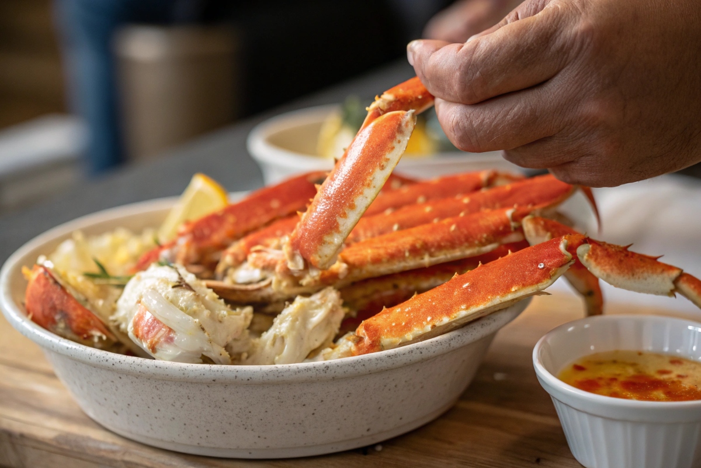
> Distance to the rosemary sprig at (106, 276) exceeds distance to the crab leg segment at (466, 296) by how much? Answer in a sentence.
Along the optical axis, the rosemary sprig at (106, 276) lies beyond the crab leg segment at (466, 296) by 7.9 cm.
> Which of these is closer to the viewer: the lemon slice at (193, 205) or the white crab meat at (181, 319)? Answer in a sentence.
Of the lemon slice at (193, 205) and the white crab meat at (181, 319), nearest the camera position is the white crab meat.
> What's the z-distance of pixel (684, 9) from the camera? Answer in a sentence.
The distance from the camera to pixel (684, 9) is 46.9 cm.
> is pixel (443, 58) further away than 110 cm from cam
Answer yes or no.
No
